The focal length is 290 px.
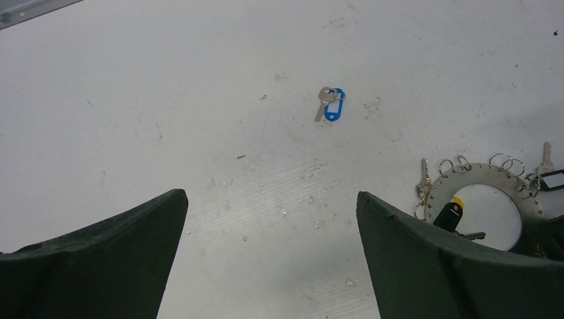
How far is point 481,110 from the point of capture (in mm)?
379

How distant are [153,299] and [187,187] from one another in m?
0.30

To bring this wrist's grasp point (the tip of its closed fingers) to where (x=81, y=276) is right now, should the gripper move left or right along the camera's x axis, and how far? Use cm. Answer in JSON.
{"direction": "left", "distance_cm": 4.5}

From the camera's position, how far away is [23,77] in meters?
0.47

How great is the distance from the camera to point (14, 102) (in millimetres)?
457

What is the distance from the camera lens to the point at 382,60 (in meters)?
0.41

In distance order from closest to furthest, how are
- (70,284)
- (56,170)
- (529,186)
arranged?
1. (70,284)
2. (529,186)
3. (56,170)

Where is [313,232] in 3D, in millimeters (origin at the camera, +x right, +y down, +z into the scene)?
(43, 89, 368)

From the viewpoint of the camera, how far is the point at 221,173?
0.40 metres

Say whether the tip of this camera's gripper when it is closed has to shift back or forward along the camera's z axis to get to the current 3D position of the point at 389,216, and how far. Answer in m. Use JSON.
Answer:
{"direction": "back", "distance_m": 0.044}

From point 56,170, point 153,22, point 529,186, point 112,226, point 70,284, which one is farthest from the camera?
point 153,22

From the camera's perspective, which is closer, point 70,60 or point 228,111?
point 228,111

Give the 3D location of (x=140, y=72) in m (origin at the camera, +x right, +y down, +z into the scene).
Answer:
(-0.219, -0.142, 0.445)

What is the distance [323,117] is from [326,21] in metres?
0.15

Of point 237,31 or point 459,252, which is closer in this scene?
point 459,252

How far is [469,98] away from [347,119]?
16.5 cm

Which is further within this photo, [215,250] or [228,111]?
[228,111]

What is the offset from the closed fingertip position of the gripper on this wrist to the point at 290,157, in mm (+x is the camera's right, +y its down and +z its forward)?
(19, -25, 243)

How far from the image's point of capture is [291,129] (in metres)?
0.40

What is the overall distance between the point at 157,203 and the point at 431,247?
101 millimetres

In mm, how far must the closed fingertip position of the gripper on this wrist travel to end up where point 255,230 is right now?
240

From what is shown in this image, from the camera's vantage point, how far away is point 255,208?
0.38m

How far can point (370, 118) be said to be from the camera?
0.39m

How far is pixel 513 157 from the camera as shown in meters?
0.36

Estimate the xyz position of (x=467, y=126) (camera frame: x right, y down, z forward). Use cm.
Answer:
(24.8, -4.8, 37.7)

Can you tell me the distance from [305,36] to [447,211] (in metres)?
0.31

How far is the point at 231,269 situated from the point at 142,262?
0.28 m
